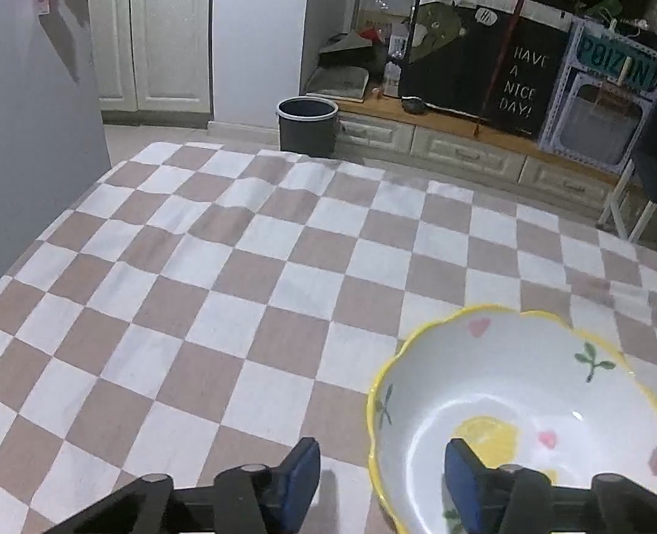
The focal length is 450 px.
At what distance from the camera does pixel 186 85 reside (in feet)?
6.803

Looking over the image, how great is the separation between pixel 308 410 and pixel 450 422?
7.1 cm

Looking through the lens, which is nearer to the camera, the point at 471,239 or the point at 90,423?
the point at 90,423

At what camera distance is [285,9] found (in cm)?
168.1

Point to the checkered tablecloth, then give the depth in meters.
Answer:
(202, 296), 0.272 meters

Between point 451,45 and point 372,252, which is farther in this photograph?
point 451,45

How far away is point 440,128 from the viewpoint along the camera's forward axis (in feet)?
5.992

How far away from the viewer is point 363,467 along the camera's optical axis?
0.641 feet

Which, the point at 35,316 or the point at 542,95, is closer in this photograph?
the point at 35,316

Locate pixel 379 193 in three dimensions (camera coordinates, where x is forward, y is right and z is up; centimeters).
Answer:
(37.0, 4.1, 6.1)

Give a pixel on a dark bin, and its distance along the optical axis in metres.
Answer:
(306, 122), 1.739 metres

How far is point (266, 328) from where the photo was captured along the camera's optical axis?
0.256 meters

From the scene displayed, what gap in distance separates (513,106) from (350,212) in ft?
5.578

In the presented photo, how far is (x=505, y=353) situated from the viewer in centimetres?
21.9

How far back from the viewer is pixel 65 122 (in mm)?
791

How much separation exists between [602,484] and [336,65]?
7.211ft

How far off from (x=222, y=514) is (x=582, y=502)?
79mm

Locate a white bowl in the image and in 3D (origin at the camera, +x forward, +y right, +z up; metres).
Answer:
[512,386], at (0.217, 0.096, -0.061)

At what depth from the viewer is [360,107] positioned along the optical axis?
1.883 metres

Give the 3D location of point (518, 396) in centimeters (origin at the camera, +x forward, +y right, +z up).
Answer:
(21.5, 9.9, -6.6)
